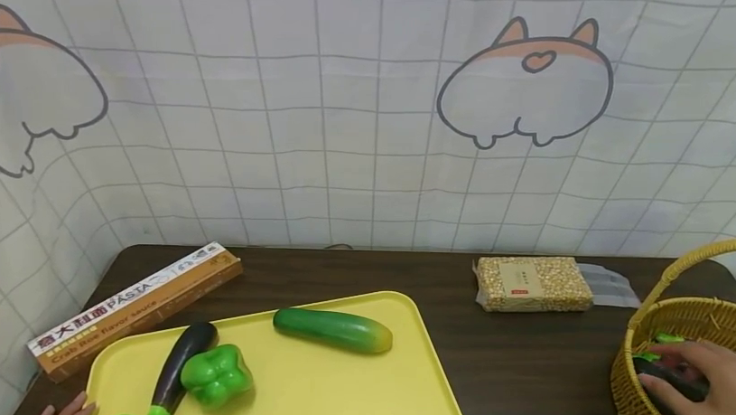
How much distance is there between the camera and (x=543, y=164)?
0.63 m

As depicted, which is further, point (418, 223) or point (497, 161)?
point (418, 223)

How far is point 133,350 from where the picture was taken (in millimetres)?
574

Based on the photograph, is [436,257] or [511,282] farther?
[436,257]

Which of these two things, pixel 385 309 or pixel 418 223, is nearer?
pixel 385 309

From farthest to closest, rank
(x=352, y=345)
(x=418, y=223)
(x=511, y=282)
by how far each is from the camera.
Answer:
(x=418, y=223), (x=511, y=282), (x=352, y=345)

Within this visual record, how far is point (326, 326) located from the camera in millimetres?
602

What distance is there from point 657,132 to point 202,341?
26.16 inches

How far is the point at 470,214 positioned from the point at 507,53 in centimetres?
27.8

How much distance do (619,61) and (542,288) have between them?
1.104 ft

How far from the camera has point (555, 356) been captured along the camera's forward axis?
594 mm

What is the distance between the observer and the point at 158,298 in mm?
643

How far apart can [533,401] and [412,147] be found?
15.44 inches

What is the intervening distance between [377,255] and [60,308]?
467 millimetres

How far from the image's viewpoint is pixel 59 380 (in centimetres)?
56.7

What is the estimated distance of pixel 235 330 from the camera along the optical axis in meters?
0.62

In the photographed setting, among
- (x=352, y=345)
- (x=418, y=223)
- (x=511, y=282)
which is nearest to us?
(x=352, y=345)

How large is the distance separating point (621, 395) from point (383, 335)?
0.996ft

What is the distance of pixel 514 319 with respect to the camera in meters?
0.65

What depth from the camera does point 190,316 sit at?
641 mm

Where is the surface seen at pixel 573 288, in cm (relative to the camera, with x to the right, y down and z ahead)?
(30.3, 13.1, 63.8)

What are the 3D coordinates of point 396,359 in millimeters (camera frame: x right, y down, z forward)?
(37, 220, 571)

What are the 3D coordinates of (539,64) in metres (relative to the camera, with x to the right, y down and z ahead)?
(0.195, -0.179, 0.520)
